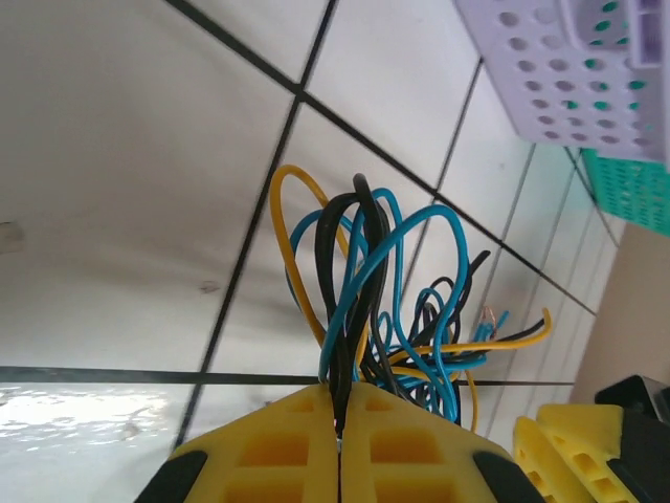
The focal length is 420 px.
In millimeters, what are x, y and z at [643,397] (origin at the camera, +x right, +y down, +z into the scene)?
(200, 93, 265)

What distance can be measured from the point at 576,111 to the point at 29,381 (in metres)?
0.25

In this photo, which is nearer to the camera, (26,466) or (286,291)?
(26,466)

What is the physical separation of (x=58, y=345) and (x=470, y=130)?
0.21 metres

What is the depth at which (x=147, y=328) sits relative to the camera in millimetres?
119

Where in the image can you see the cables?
[366,283]

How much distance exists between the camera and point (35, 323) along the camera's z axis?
9.9cm

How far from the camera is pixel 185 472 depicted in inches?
2.32

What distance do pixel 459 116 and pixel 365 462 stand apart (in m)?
0.19

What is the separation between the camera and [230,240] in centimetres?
13.2

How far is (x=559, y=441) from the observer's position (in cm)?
21.1

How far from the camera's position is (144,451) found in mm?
127

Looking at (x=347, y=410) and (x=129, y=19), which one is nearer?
(x=347, y=410)

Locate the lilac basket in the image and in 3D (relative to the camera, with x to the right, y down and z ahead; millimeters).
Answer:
(555,63), at (101, -86, 186)

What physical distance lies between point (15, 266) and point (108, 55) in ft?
0.18

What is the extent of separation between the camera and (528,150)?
0.920ft

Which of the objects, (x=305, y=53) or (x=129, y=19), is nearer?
(x=129, y=19)

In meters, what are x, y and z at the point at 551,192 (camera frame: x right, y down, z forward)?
(0.175, -0.049, 0.331)

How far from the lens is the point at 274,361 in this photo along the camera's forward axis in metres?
0.16
